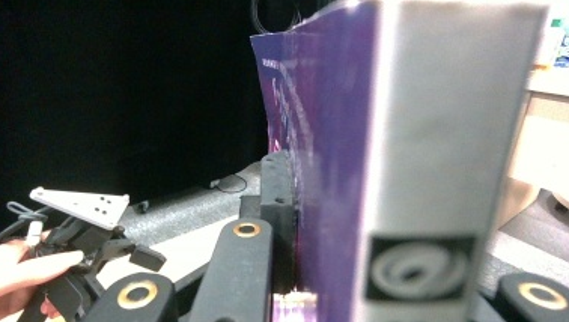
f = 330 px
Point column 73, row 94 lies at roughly 110 cm from the camera.
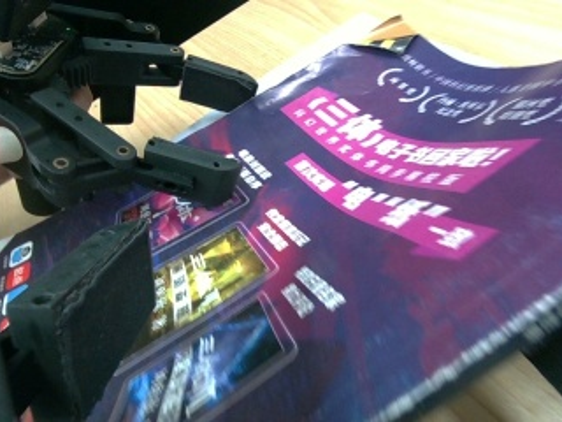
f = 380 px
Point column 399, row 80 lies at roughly 18 cm from the camera.
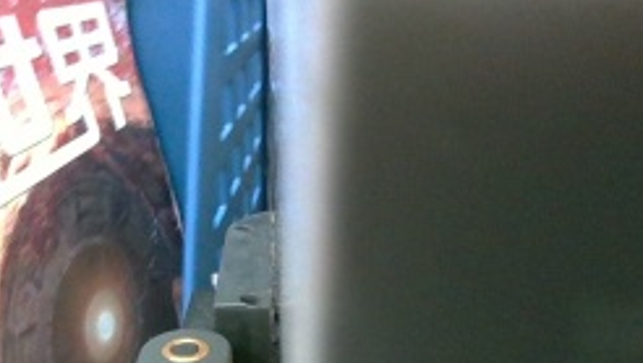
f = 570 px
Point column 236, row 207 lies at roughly 14 cm from the camera.
